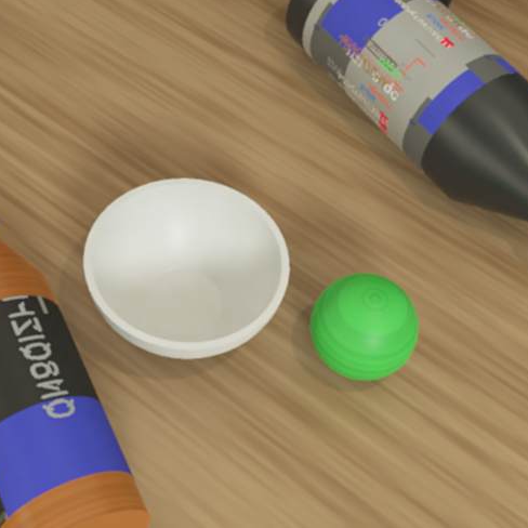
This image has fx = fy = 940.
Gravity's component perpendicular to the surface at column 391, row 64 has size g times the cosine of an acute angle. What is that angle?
53 deg
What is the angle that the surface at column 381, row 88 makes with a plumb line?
16 deg
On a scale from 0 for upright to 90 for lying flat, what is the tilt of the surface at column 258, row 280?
37 deg
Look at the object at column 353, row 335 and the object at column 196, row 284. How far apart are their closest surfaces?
15mm
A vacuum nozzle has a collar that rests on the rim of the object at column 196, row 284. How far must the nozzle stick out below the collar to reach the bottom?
34mm
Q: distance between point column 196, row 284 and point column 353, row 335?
82mm
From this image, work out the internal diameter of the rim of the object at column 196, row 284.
79mm
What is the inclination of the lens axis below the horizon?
55 deg
